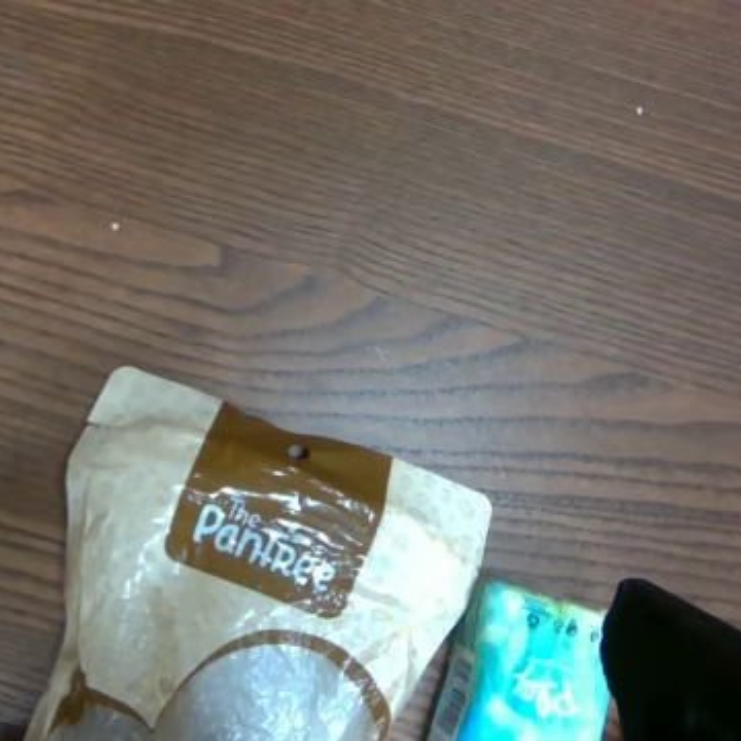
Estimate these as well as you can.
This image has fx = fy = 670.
Query: which way to nudge the arm for the brown pouch, left or right
Result: left
Query: fingertips to the small teal packet under 8 cm? Reply YES or NO.
Result: NO
Query: Along the gripper's forward direction, how far do the fingertips have left to the brown pouch? [cm]
Result: ~10.0 cm
